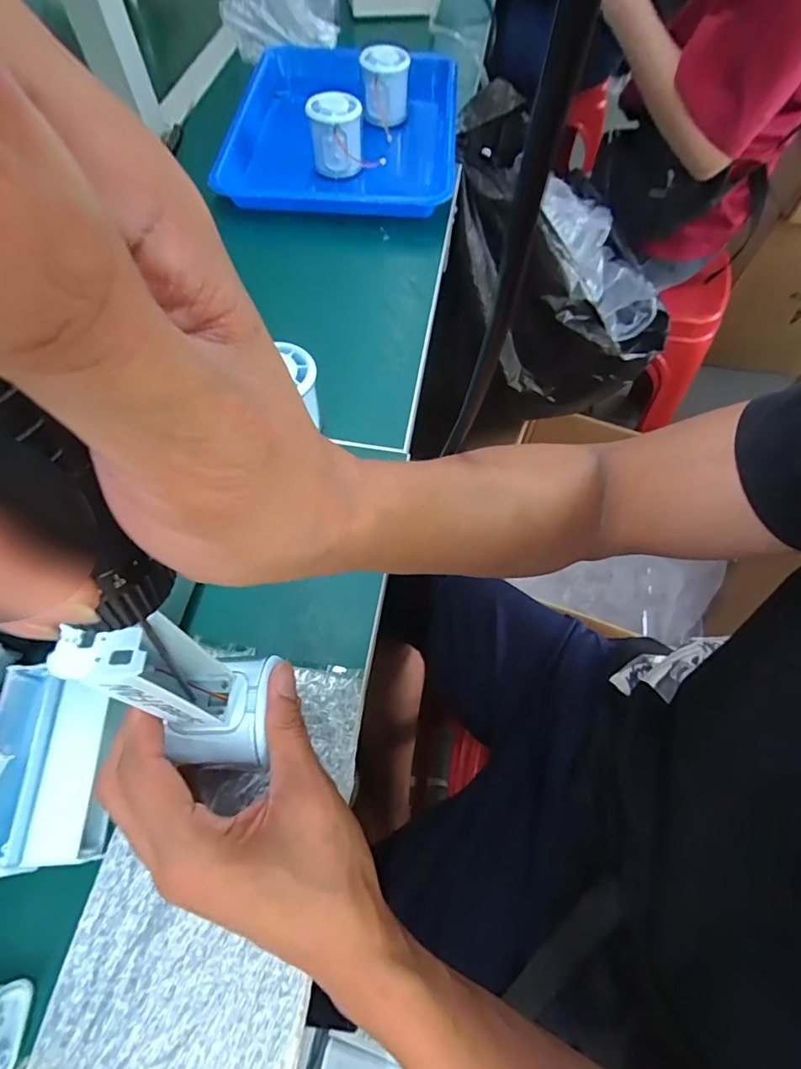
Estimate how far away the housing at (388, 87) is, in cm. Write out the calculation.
Edges: (386, 44), (386, 132)
Real size ≈ 10.2 cm
Size in pixels = 132 - 44 = 88 px
Focal length ≈ 500 px
Distance from the camera = focal length × real size / size in pixels = 500 × 10.2 / 88 = 58.0 cm
